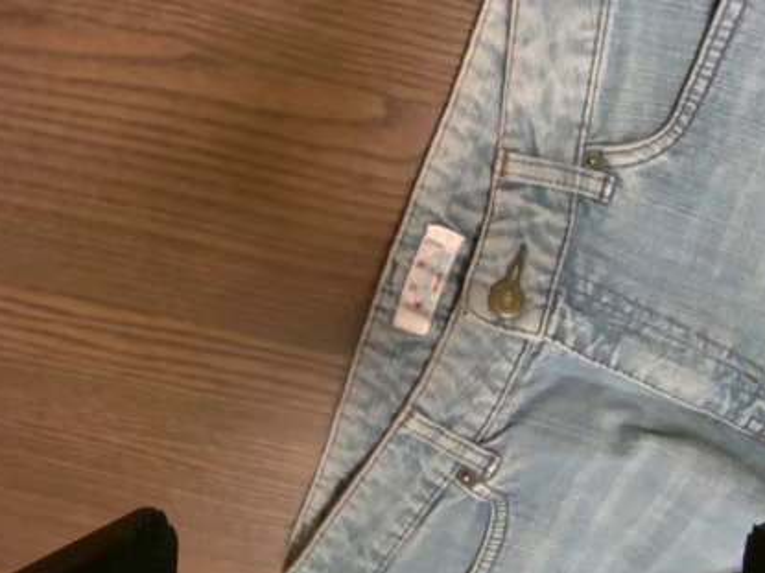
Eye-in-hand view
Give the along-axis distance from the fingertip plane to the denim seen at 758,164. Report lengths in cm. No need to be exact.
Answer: 21 cm
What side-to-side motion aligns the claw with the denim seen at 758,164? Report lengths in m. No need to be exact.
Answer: 0.14 m to the right
